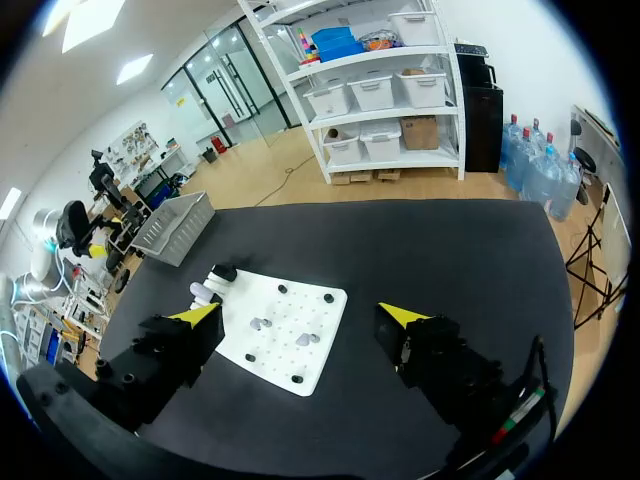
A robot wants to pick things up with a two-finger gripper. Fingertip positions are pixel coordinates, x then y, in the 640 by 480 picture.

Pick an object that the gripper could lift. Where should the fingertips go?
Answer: [[258, 340], [270, 313]]

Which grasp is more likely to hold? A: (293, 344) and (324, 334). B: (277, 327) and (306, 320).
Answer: A

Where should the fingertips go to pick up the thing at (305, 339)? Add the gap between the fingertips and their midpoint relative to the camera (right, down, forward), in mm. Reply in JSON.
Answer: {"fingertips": [[289, 347], [330, 335]], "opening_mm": 59, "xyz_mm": [3, 142, 250]}

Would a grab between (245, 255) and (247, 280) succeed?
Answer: No

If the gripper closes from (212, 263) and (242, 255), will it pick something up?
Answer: No

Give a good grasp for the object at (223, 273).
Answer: [[212, 275], [244, 268]]

